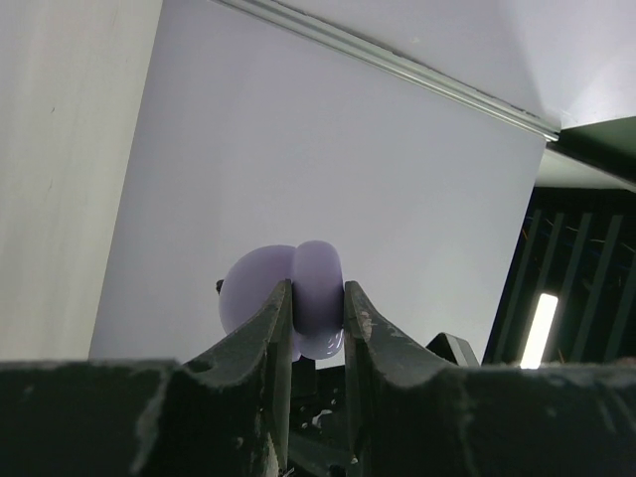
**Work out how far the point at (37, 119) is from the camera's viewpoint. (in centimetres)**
I'd say 22.4 cm.

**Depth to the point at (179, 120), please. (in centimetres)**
Around 68.4 cm.

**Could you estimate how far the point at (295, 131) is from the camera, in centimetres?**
Maybe 75.9 cm.

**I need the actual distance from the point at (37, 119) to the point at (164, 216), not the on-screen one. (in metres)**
Best guess: 0.491 m.

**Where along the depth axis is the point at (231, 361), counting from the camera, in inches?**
3.0 in, roughly.

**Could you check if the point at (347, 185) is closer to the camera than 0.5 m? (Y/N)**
N

